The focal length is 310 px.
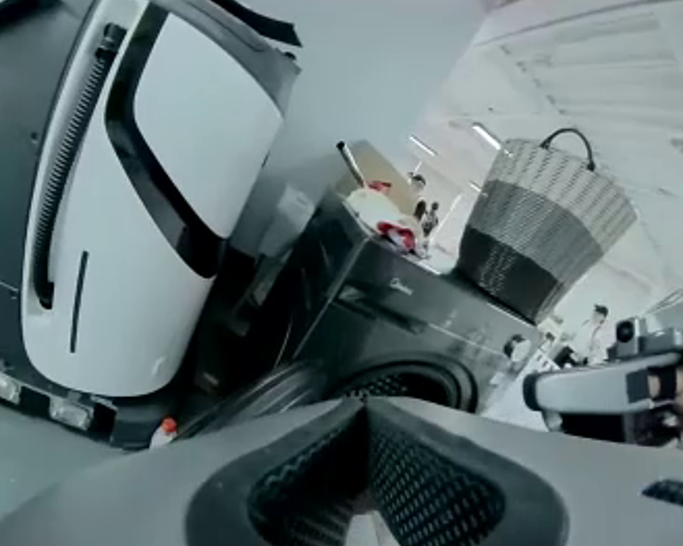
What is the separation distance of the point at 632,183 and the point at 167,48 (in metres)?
4.258

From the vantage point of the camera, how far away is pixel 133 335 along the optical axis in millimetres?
580

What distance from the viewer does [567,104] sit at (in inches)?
90.67

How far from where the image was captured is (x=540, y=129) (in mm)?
2926

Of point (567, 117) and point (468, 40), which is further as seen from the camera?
point (567, 117)

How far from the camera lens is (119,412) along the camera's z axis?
2.106 ft

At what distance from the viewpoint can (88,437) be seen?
67.3 cm

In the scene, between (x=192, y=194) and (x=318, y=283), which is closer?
(x=192, y=194)

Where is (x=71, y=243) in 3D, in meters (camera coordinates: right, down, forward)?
(-0.467, -0.042, 0.450)

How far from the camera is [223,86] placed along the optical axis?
1.462ft

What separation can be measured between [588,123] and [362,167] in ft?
8.122

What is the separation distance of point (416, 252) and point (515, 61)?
2809mm

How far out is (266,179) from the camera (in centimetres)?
172.5

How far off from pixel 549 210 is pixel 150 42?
2.871ft

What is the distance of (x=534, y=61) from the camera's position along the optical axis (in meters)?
2.046

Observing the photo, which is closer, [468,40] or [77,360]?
[77,360]

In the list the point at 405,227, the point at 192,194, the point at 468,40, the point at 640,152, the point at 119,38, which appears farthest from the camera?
the point at 640,152

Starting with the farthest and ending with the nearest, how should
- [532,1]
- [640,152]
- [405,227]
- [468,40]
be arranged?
[640,152] > [468,40] > [532,1] > [405,227]

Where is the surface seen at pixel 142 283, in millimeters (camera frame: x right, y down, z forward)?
(-374, 24, 540)

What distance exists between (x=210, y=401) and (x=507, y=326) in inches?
37.87

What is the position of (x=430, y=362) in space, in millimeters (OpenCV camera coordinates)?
(189, 193, 648)

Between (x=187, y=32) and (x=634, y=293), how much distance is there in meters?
6.975

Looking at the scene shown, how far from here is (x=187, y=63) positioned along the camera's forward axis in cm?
40.2
